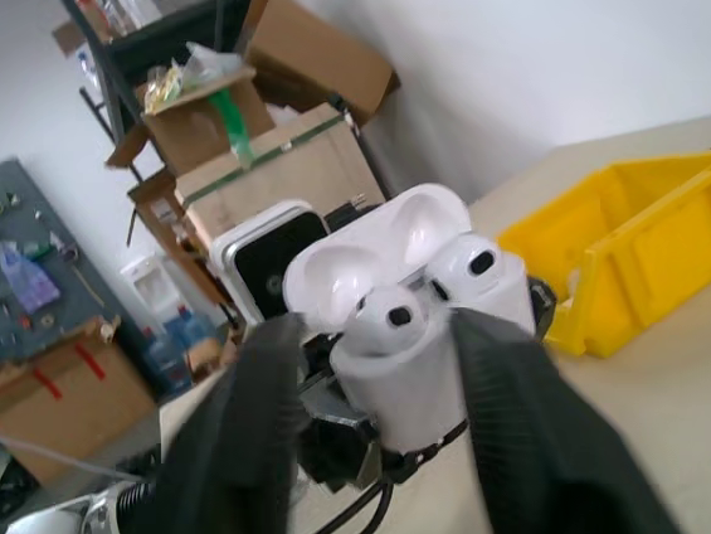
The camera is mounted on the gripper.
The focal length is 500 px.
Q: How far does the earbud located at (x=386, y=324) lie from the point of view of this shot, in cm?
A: Looks like 10.9 centimetres.
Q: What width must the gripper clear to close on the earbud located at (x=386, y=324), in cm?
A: Looks like 1.8 centimetres.
